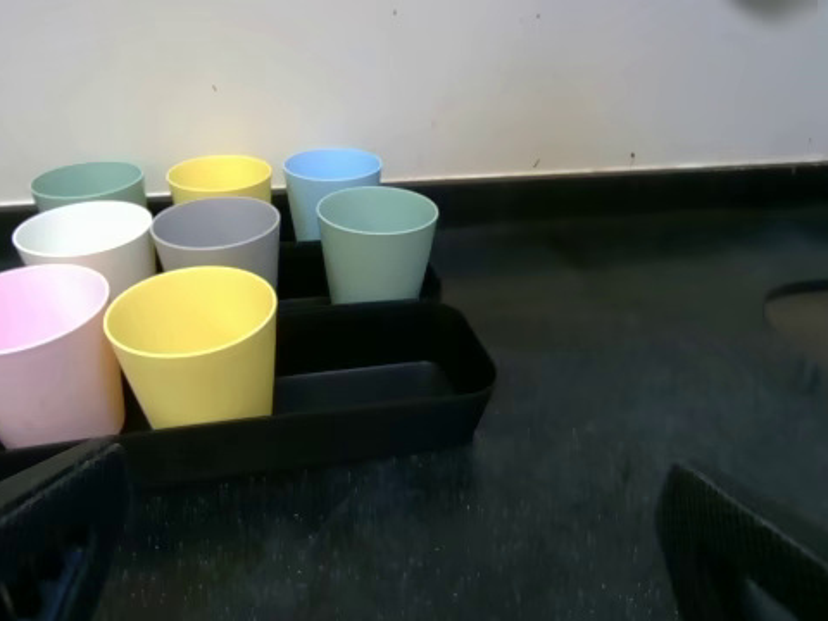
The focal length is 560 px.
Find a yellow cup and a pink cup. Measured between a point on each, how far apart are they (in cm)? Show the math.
Yellow cup: at (190, 325), depth ~ 29.4 cm
Pink cup: at (14, 330), depth ~ 27.4 cm
Offset across the image ~ 8.1 cm
Depth offset = 29.4 - 27.4 = 2.0 cm
Total distance = sqrt(offset across the image**2 + depth offset**2) = sqrt(8.1**2 + 2.0**2) = 8.3 cm
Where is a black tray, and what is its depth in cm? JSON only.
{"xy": [385, 370], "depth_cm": 35.4}
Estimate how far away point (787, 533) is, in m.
0.07
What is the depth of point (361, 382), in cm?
34.5
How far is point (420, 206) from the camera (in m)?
0.37
